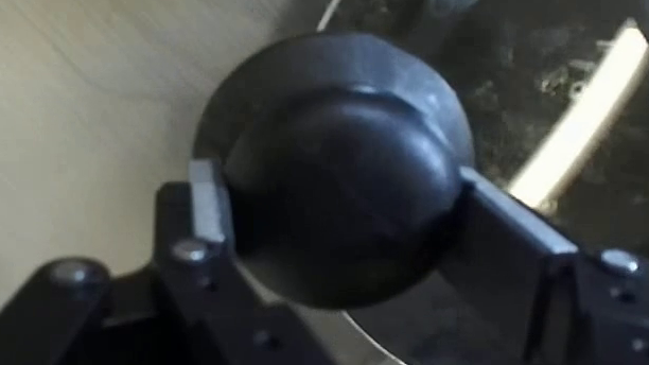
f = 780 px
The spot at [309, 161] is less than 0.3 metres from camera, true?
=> Yes
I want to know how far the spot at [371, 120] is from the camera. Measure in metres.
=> Around 0.149 metres
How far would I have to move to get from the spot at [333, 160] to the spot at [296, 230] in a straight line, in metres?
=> Around 0.015 metres
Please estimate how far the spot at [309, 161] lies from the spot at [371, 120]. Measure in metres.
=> Around 0.014 metres
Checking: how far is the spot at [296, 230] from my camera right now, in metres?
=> Around 0.152 metres
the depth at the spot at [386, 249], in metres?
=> Around 0.152 metres
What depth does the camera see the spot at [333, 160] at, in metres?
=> Around 0.149 metres
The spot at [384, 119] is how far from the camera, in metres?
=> Around 0.150 metres
